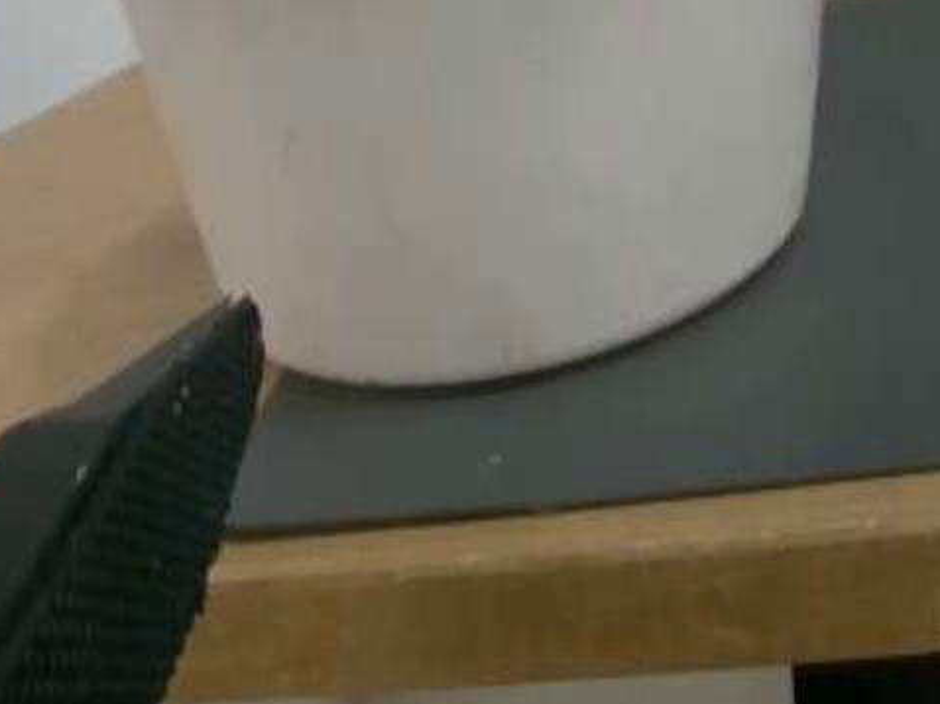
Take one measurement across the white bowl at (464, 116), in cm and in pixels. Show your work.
True span ~ 17.2 cm
Edges: (183, 178), (818, 39)
Span in pixels = sqrt((818 - 183)**2 + (178 - 39)**2) = 650 px
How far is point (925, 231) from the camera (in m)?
0.278
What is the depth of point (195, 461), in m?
0.101
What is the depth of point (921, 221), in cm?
28.3
